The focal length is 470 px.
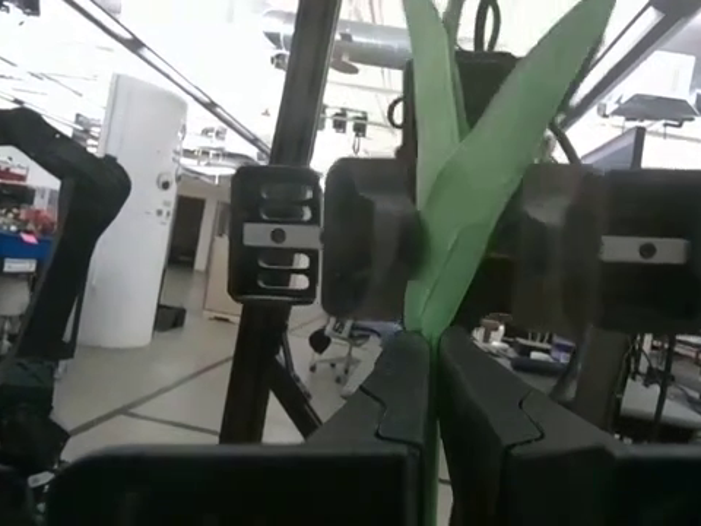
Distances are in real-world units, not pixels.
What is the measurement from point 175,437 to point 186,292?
2970mm

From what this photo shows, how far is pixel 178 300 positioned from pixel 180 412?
2550mm

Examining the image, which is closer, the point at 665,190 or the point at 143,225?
the point at 665,190

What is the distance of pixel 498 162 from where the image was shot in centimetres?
11.0

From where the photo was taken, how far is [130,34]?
3722mm

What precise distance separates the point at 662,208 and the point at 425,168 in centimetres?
10.7

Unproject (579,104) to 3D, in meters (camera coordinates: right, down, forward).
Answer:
(1.378, -0.955, 2.740)

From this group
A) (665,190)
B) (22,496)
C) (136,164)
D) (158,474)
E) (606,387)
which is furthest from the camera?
(136,164)

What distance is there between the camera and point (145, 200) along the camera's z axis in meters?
4.04

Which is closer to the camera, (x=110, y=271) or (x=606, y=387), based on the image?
(x=606, y=387)

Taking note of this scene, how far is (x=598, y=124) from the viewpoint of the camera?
11.832 ft

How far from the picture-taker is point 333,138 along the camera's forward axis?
478.2 centimetres

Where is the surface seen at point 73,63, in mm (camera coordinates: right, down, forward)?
(-2470, -1787, 4381)

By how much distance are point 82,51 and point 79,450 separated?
3.62 metres

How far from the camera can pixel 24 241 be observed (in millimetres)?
2950

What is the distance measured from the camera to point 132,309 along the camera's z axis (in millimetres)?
4147

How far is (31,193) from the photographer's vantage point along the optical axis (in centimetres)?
355.2

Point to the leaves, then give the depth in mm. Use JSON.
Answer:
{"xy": [450, 260], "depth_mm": 111}
